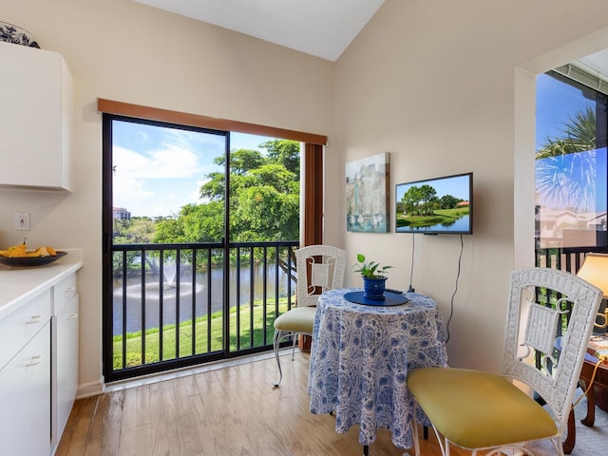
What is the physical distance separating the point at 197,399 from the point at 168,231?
1.36 m

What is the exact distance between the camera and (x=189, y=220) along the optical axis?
8.84ft

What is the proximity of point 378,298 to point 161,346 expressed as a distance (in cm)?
202

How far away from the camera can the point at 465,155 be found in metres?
1.96

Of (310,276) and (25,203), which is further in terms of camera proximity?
(310,276)

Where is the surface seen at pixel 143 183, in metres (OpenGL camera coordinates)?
(-1.33, 0.37, -2.49)

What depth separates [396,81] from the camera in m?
2.48

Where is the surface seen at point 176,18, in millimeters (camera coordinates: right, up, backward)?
(-1052, 1725, -2467)

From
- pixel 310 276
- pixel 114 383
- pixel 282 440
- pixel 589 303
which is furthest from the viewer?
pixel 310 276

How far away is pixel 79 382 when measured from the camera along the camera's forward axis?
7.04ft

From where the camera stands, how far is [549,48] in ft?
5.10

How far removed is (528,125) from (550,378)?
134 centimetres

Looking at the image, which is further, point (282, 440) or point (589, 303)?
point (282, 440)

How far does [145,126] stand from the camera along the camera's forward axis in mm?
2477

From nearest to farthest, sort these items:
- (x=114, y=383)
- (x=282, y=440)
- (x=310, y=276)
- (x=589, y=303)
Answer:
1. (x=589, y=303)
2. (x=282, y=440)
3. (x=114, y=383)
4. (x=310, y=276)

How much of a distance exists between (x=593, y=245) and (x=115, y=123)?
3.93 meters

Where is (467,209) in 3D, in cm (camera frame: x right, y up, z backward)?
(98, 11, -179)

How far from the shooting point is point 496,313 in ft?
5.84

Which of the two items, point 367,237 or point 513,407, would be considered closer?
point 513,407

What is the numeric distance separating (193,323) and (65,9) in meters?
2.62

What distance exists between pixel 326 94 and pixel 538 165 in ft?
6.73

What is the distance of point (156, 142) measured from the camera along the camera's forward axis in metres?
2.54

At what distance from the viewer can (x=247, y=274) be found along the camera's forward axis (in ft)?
10.4
